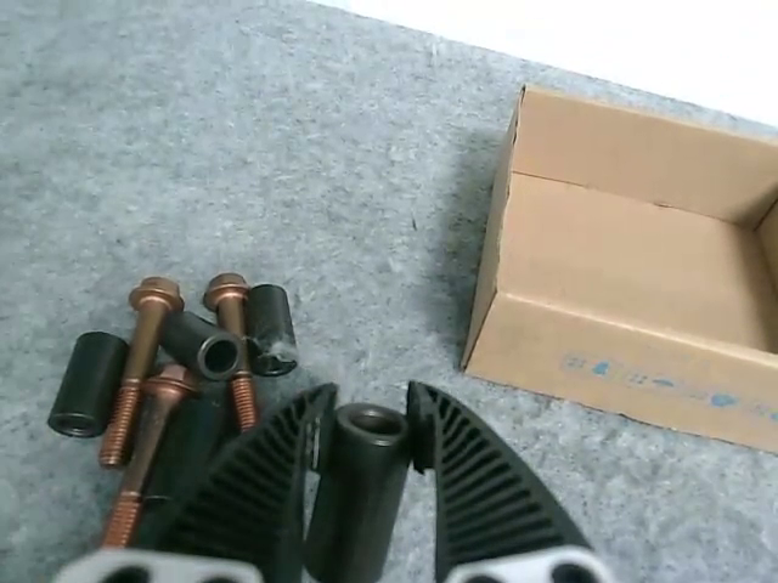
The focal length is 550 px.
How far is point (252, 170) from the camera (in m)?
0.298
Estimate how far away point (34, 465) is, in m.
0.185
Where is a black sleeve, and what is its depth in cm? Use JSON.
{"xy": [361, 479], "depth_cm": 11.8}
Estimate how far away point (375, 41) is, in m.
0.411
